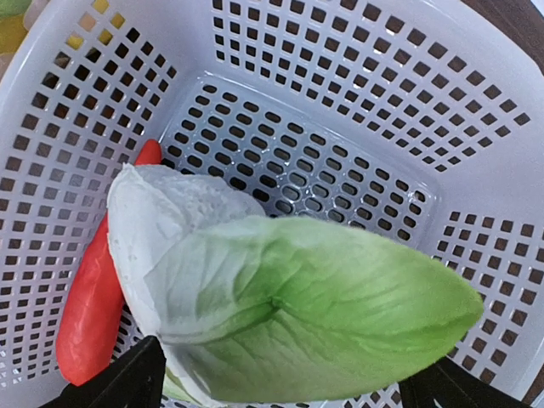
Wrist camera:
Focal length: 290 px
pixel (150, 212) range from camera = 9.4 centimetres.
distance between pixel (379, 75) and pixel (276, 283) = 10.8 centimetres.
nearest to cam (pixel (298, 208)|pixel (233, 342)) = Pixel (233, 342).
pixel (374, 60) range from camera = 11.7 centimetres.
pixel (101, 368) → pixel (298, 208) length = 16.8 centimetres.
